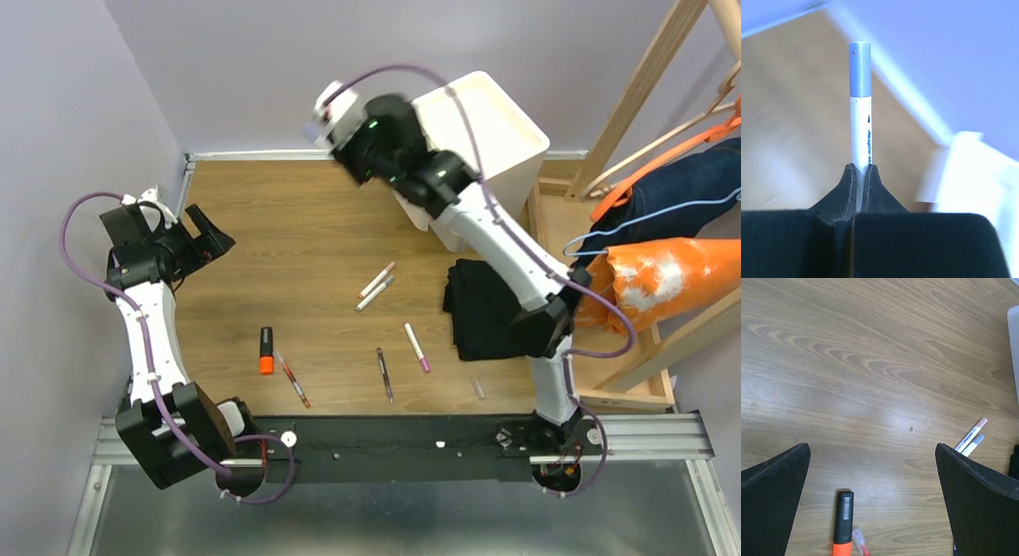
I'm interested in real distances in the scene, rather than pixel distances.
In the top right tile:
the spot at (768, 207) ↔ the spot at (989, 217) distance: 39.4 centimetres
the cabinet at pixel (993, 173) z-depth: 39.5 centimetres
closer to camera (the spot at (993, 18) vs the grey-blue cap at pixel (860, 69)): the grey-blue cap at pixel (860, 69)
